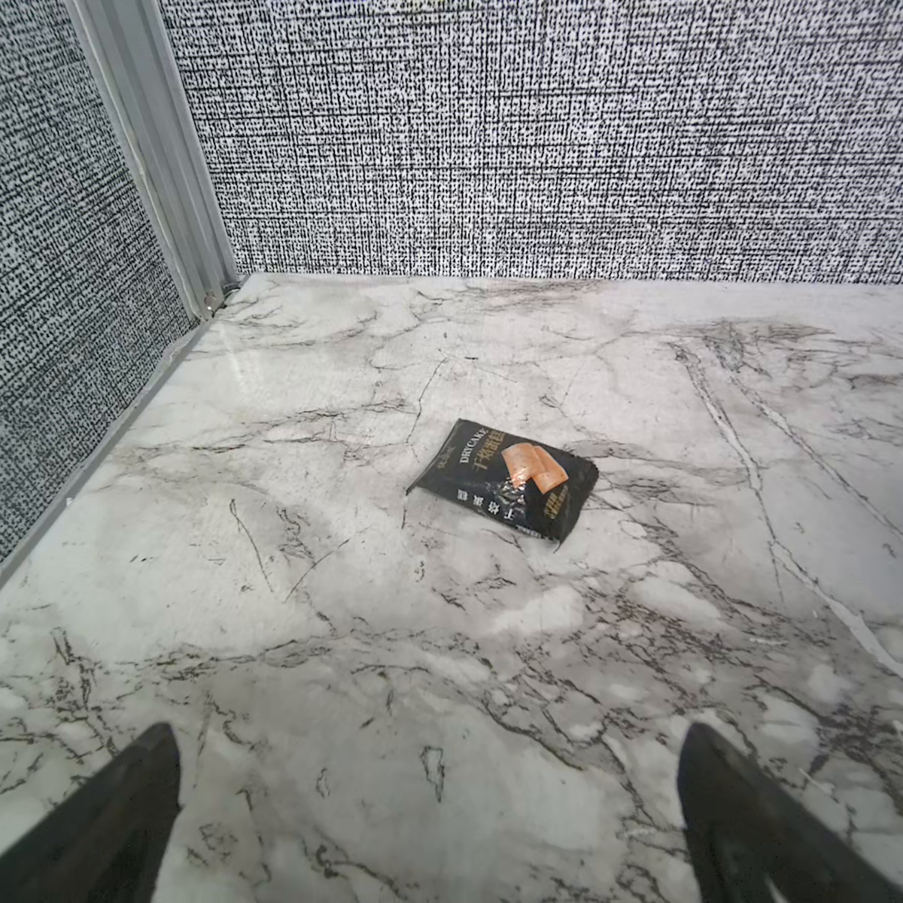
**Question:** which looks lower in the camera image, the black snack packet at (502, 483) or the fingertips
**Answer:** the fingertips

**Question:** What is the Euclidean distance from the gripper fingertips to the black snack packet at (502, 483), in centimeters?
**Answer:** 14.4 centimeters

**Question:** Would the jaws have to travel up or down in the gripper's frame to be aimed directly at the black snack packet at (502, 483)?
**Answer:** down

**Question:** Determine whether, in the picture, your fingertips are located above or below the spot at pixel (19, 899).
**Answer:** above

